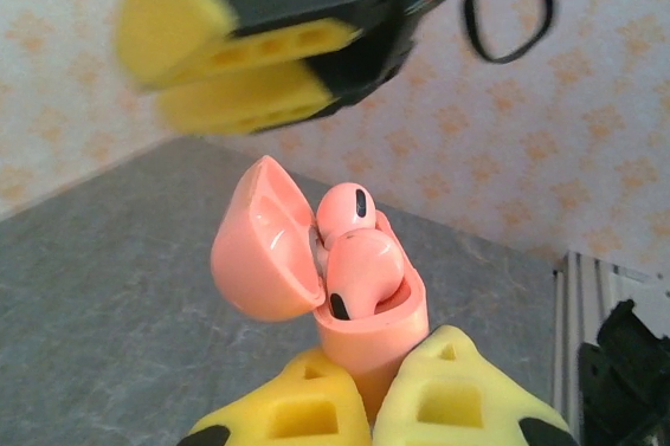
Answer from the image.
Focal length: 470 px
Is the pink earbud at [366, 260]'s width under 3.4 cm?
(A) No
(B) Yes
B
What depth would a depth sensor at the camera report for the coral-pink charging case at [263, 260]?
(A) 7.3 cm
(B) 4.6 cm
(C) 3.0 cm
A
